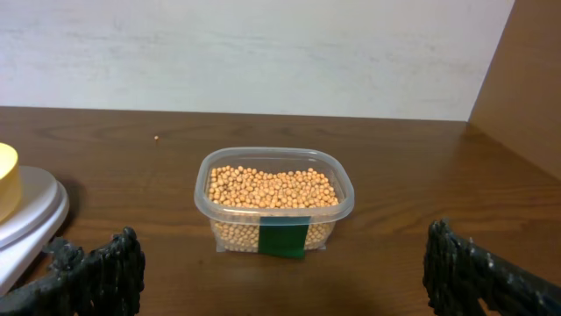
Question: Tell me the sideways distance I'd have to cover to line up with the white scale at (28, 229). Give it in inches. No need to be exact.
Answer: The lateral move that lines the hand up with the white scale at (28, 229) is 9 in left.

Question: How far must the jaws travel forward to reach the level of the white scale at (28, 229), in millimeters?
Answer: The fingertips would come level with the white scale at (28, 229) after a forward move of 138 mm.

